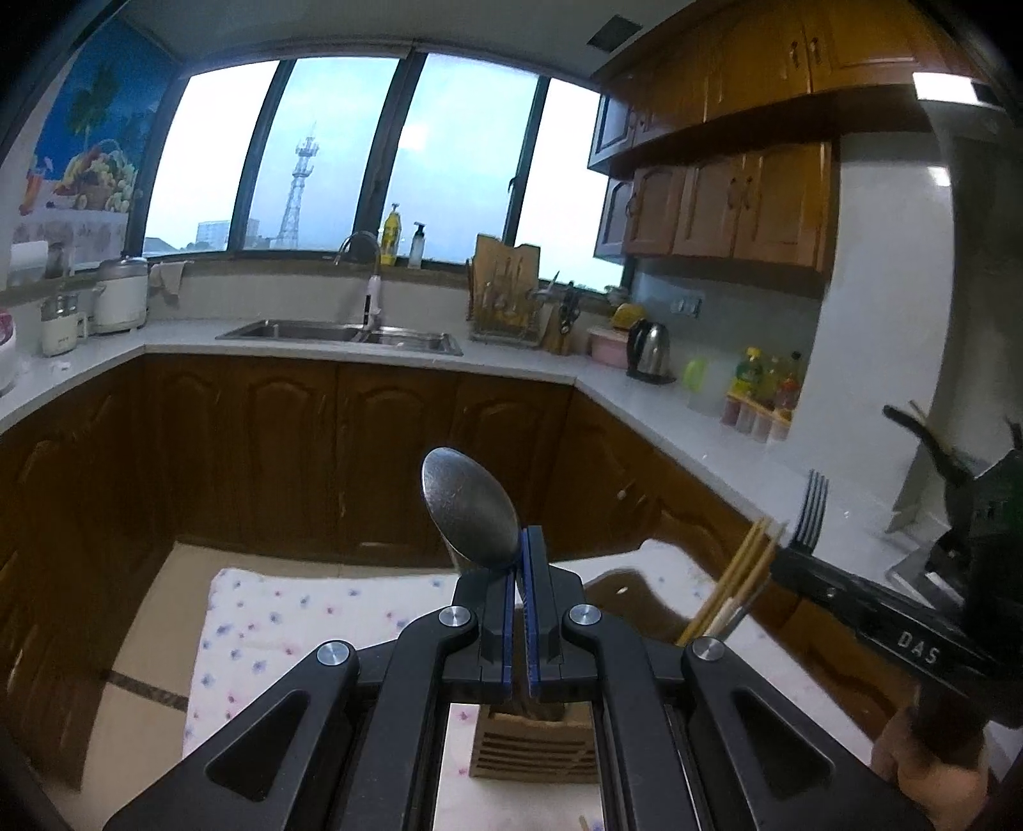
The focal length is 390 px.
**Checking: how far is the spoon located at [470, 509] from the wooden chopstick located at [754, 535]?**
Close to 8.6 inches.

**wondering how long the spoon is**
Around 1.4 inches long.

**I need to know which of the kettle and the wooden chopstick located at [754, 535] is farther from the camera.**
The kettle sits farther back.

